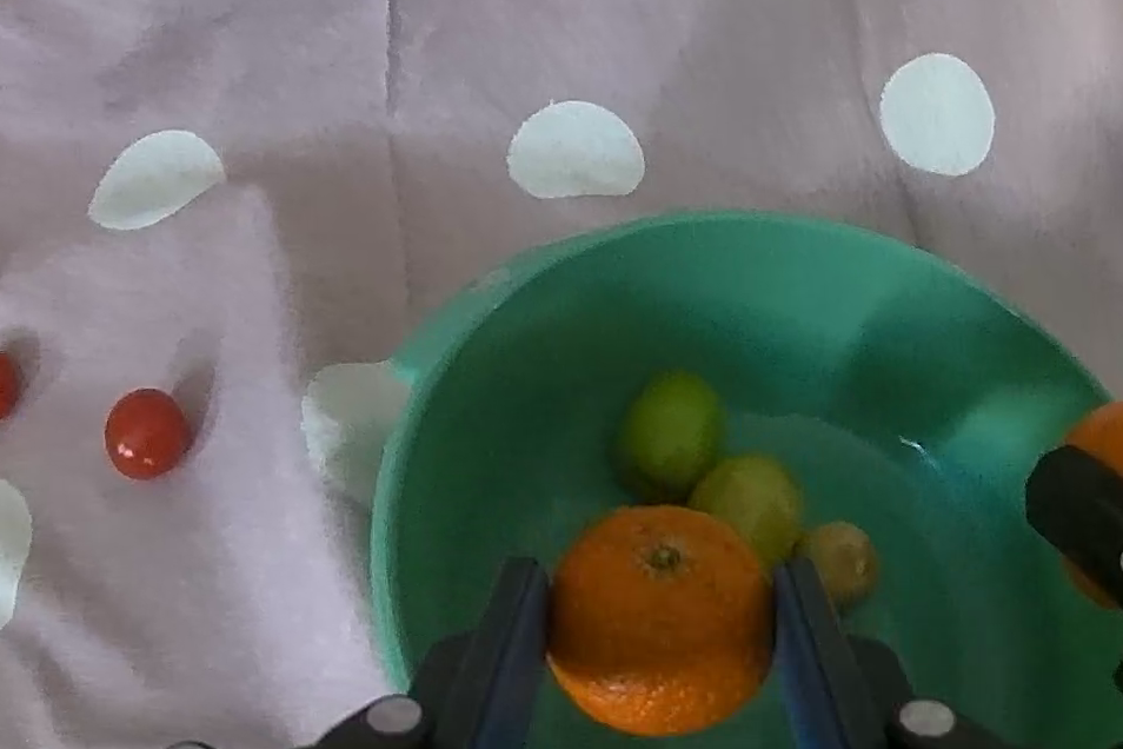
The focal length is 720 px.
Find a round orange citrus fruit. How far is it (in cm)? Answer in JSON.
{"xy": [663, 598], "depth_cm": 11.0}
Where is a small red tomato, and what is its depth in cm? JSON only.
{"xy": [146, 429], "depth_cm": 18.9}
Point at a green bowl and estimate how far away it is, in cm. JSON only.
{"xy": [911, 402], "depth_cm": 23.9}
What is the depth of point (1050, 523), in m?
0.121
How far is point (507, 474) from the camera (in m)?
0.195
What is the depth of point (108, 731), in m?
0.149
